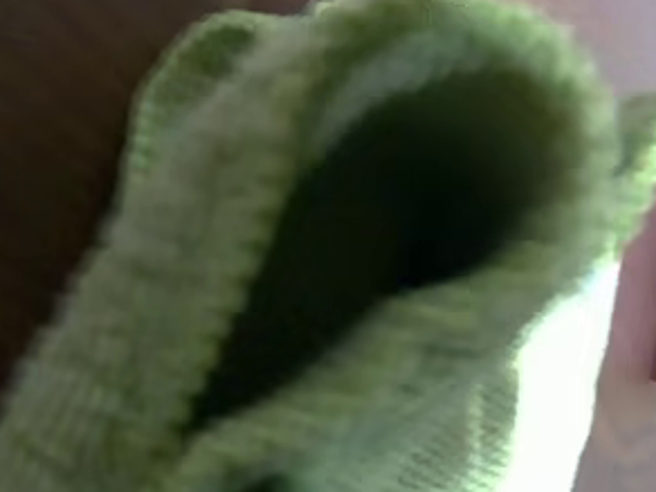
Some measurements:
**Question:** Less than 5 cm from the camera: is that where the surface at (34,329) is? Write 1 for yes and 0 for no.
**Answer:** 0

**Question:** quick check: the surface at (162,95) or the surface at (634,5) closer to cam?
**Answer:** The surface at (162,95), by the look of it.

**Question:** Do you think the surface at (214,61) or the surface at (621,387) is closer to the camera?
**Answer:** The closer one is the surface at (214,61).

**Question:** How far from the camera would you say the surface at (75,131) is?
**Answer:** Looks like 9.4 cm.

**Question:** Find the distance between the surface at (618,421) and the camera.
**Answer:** About 38.3 cm.

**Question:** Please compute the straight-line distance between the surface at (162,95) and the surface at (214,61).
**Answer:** They're about 0.9 cm apart.

